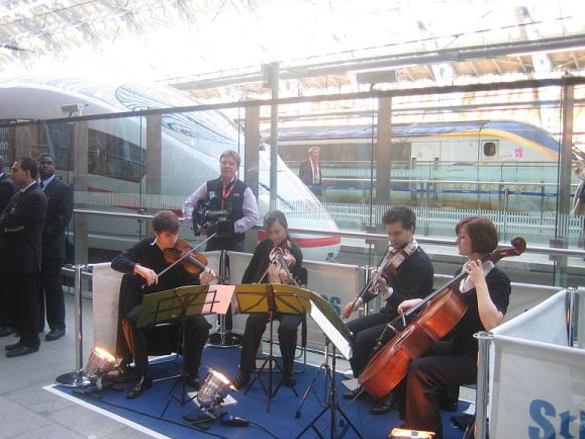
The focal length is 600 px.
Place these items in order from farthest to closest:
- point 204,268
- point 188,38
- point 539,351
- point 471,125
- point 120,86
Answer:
point 188,38
point 120,86
point 471,125
point 204,268
point 539,351

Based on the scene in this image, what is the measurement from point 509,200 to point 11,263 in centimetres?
407

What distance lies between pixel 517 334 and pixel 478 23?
33.8ft

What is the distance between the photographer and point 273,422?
3852mm

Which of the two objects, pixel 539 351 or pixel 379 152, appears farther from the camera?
pixel 379 152

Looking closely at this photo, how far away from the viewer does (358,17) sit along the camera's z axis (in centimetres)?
1268

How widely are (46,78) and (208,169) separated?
3908 mm

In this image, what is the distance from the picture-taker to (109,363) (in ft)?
13.9

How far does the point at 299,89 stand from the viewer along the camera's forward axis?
16322 mm

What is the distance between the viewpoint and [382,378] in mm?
3132

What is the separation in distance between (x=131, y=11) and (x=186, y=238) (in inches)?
413

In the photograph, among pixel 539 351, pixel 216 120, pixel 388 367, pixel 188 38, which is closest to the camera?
pixel 539 351

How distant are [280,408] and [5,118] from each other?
7.16 meters

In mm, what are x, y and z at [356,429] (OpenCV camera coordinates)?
(384, 1264, 3623)

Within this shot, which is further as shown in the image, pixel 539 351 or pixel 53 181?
pixel 53 181

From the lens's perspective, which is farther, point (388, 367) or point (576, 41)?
point (576, 41)

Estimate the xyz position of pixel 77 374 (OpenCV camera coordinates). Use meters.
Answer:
(-1.61, 1.16, 4.49)

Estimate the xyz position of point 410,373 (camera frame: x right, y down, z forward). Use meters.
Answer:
(0.62, 0.81, 3.16)

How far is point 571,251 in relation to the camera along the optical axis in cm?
407

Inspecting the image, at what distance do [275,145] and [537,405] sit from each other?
3.66 meters

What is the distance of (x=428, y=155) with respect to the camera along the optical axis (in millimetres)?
5076

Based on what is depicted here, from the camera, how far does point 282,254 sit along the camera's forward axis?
15.1 feet

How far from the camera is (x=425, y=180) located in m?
4.91
